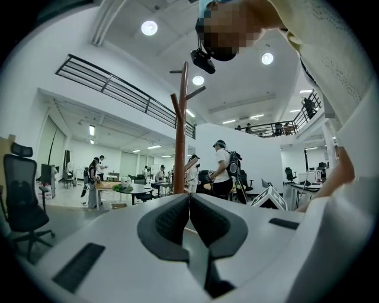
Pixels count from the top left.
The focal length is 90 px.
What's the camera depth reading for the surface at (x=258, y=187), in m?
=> 2.99
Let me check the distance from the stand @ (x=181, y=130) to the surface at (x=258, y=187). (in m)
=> 4.27
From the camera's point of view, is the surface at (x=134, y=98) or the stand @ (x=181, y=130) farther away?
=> surface at (x=134, y=98)
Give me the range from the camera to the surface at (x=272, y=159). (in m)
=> 2.95
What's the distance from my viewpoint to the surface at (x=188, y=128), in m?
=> 5.35
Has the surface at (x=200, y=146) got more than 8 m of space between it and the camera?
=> no
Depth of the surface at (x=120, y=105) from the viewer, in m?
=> 2.05
